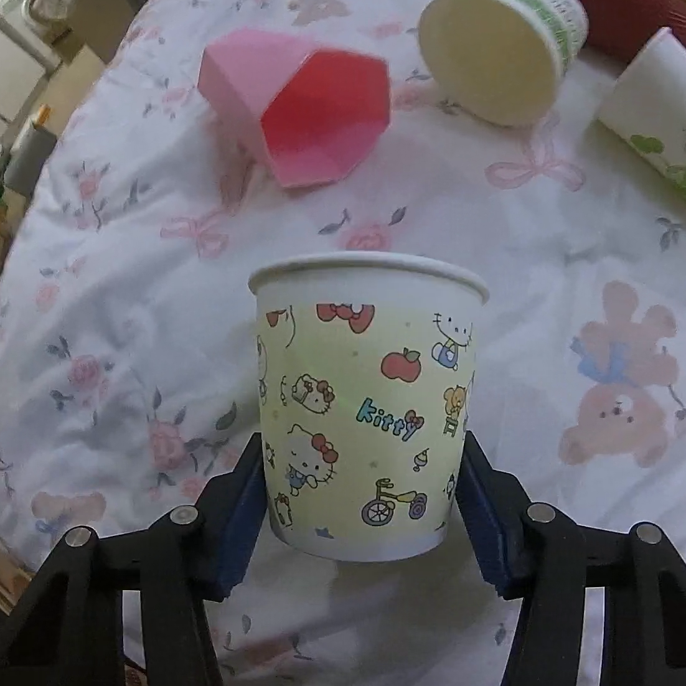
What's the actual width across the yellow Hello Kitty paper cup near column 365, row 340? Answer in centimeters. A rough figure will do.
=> 5 centimeters
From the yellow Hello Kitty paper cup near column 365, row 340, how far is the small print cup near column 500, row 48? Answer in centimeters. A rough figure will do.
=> 14 centimeters
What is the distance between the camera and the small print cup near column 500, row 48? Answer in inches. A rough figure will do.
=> 5 inches
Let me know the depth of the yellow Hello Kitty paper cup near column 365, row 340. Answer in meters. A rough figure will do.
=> 0.08 meters
